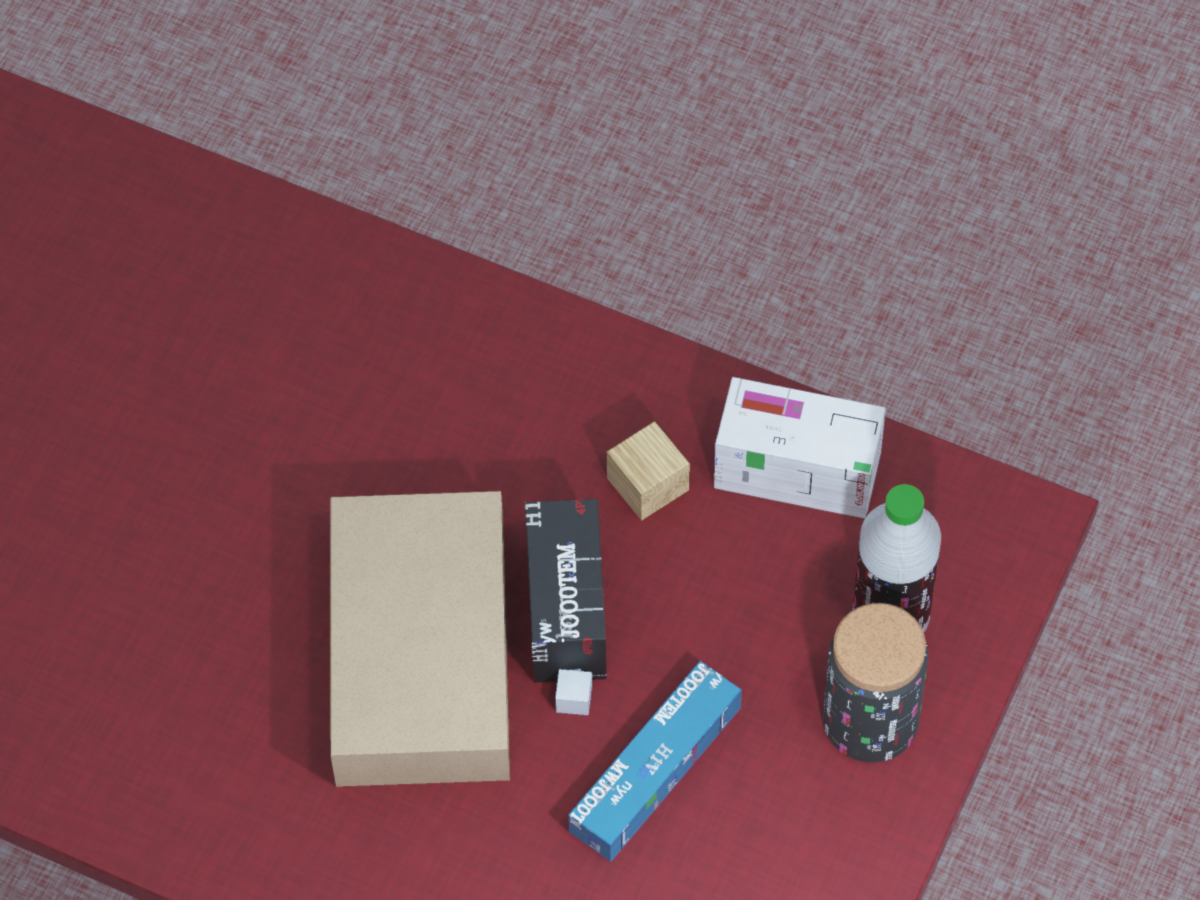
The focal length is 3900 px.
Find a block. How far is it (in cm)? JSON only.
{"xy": [648, 470], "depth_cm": 325.7}
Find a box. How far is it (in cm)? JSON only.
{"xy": [655, 761], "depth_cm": 314.4}
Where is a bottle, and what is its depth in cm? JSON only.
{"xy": [899, 555], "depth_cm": 310.0}
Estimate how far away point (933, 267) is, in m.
4.46
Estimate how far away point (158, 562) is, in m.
3.28
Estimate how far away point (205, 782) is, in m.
3.18
